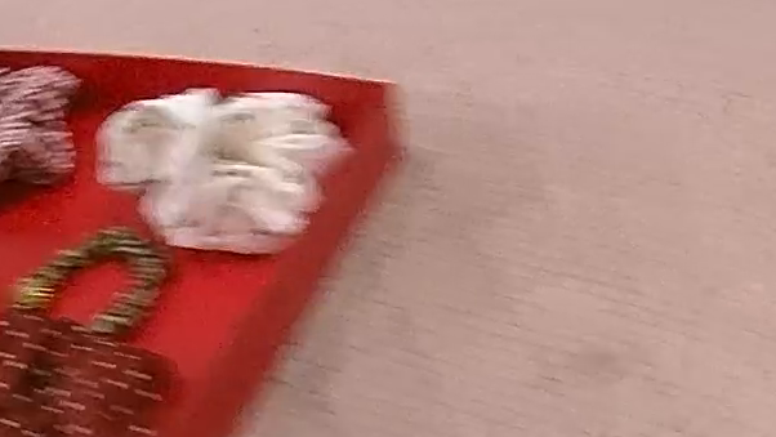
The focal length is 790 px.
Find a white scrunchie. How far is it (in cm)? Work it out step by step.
Position in the image: (227, 170)
Opposite edges: (217, 249), (225, 98)
Apparent size = sqrt((225 - 217)**2 + (249 - 98)**2) = 151 px
Actual size ~ 5.2 cm
Depth = focal length * actual size / apparent size = 790 * 5.2 / 151 = 27.2 cm
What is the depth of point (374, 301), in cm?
26.7
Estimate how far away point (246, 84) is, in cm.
31.0
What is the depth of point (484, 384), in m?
0.238
